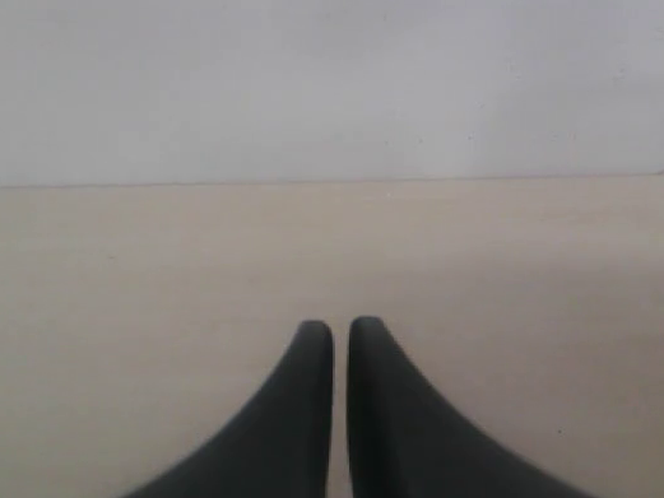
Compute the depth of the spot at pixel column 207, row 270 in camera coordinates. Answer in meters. I'd say 0.539m.
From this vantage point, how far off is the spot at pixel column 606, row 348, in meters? 0.432m from the camera.
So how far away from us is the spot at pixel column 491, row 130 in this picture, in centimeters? Approximately 66.7cm.
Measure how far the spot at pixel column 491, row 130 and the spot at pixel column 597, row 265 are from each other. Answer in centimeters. They're about 20.6cm apart.
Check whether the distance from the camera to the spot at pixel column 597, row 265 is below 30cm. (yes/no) No
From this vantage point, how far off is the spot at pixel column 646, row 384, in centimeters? It's roughly 40.2cm from the lens.
